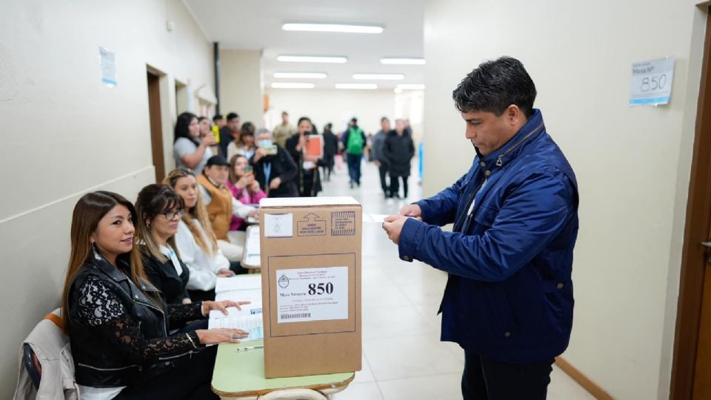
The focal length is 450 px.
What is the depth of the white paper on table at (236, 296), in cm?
198.2
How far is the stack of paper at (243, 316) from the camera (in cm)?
186.7
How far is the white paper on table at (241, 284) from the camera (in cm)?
212.7
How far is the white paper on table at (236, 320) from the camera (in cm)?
169.1
